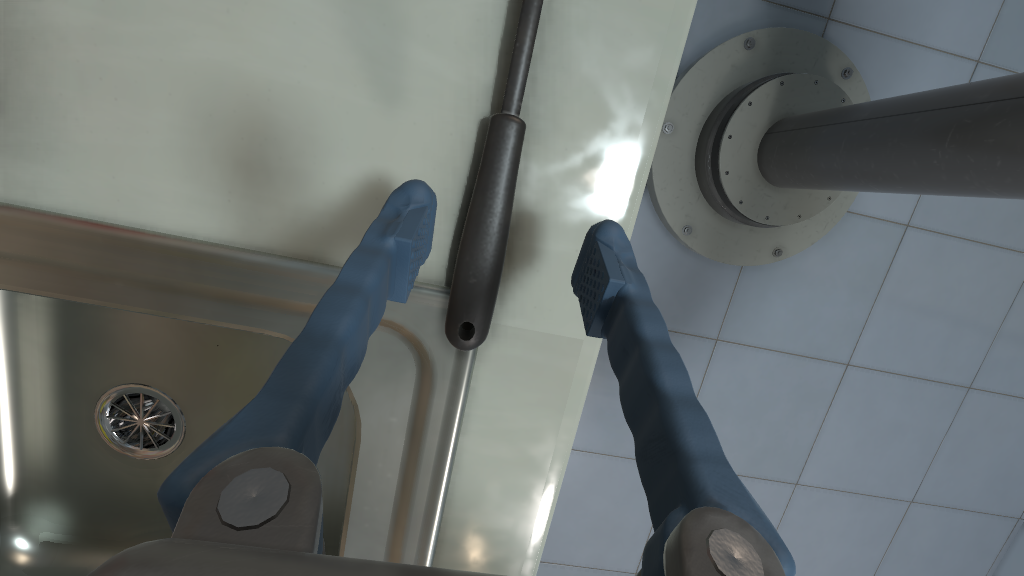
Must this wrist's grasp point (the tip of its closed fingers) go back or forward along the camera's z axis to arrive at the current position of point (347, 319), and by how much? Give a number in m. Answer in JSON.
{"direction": "back", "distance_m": 0.072}

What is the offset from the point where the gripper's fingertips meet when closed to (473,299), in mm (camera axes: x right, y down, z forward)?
(-18, 25, 52)

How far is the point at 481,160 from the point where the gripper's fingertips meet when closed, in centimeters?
5.9

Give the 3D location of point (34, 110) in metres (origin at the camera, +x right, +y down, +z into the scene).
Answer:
(-0.230, -0.085, 0.210)

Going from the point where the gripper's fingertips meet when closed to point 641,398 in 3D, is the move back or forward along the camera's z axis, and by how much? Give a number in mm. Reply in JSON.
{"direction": "back", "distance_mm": 61}

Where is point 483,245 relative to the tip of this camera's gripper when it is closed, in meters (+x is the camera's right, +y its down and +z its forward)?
(-0.013, -0.002, 0.045)

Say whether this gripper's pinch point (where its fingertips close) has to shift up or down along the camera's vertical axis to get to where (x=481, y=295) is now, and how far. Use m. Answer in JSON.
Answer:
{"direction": "down", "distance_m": 0.023}

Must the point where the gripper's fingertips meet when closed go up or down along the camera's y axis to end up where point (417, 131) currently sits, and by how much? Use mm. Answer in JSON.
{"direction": "up", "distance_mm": 60}

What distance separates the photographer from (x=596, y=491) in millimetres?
1301

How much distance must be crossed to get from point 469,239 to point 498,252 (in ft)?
0.053

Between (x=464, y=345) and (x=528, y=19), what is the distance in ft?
0.525

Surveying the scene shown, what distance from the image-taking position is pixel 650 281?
3.761 feet

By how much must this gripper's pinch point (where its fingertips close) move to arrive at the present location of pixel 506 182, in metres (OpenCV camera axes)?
(-0.001, -0.032, 0.038)

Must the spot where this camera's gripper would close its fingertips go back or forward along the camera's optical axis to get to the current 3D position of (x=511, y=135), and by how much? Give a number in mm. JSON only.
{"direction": "forward", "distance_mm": 33}

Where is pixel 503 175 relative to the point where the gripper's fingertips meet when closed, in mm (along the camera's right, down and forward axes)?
(-2, -35, 37)

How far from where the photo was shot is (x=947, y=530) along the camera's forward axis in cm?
142.3

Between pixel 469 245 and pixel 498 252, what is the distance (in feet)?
0.050

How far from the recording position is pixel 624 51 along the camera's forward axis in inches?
8.65

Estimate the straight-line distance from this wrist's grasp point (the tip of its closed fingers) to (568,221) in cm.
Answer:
7.4

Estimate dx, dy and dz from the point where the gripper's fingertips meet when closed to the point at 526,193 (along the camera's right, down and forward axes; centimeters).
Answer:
(0.9, -3.1, 5.9)
